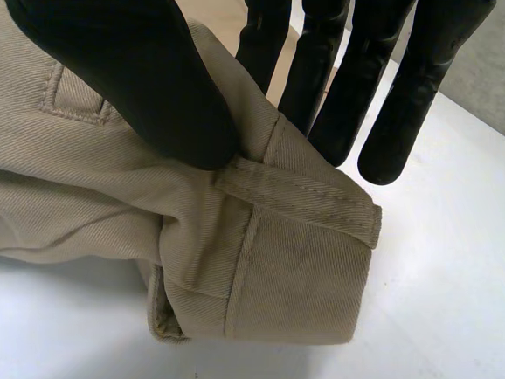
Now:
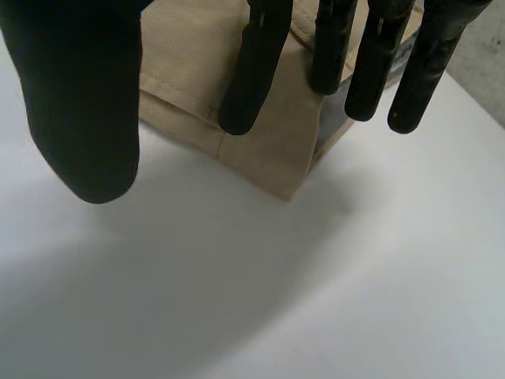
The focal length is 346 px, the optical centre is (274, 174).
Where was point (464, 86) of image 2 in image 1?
out of view
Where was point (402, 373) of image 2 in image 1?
out of view
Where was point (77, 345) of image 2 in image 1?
out of view
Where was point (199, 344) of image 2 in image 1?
out of view
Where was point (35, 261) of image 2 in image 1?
out of view
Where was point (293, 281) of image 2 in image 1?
out of view
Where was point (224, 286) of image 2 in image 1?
out of view
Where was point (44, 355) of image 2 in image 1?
out of view
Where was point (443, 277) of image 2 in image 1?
out of view
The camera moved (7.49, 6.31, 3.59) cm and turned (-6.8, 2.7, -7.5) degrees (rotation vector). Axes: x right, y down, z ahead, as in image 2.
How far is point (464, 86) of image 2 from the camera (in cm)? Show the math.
In image 1: out of view, so can't triangulate
Depth by eye ~ 56.1 cm
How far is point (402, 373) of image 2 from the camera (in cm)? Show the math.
In image 1: out of view, so can't triangulate
Depth by eye ~ 14.2 cm
